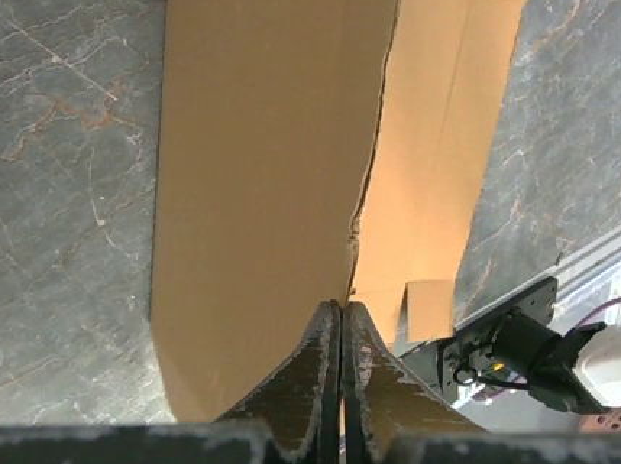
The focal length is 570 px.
(1) Distance between pixel column 553, row 97 and pixel column 201, row 117 please
[inches] Leave out the unit.
Solution: 16.2
(2) What distance is there between pixel column 549, row 88 and pixel column 300, row 427, in inches? Leave out the unit.
Solution: 21.7
(3) How much deeper does pixel column 518, row 226 sit in the image than pixel column 102, row 106, in inches? Leave out the unit.
Solution: 11.2
